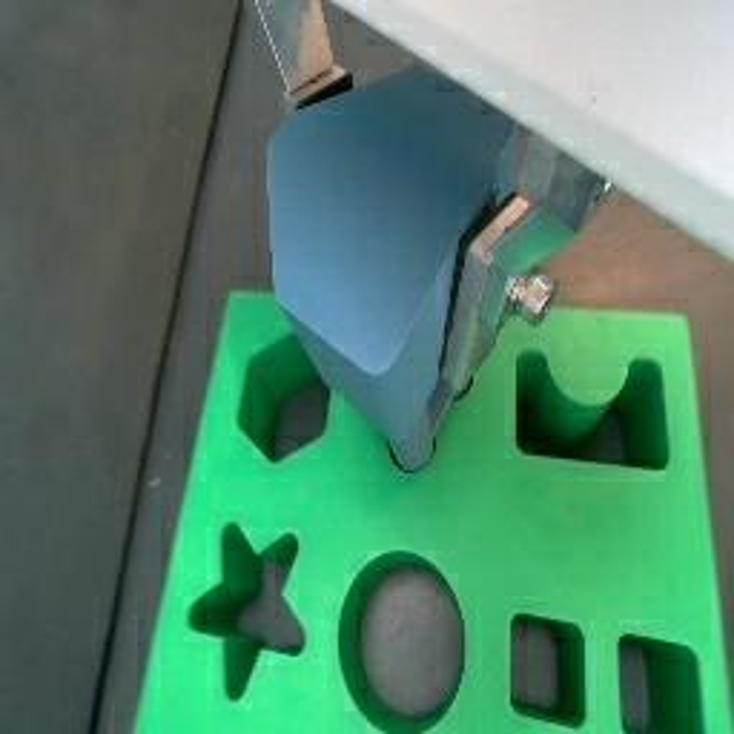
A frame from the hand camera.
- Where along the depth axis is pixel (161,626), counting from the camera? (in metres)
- approximately 0.205 m
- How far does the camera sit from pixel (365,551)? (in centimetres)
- approximately 19.8 cm
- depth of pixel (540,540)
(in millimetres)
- approximately 186 mm
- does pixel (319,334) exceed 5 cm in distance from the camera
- yes
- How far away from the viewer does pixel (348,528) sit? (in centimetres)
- approximately 20.3 cm
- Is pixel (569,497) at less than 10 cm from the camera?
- no
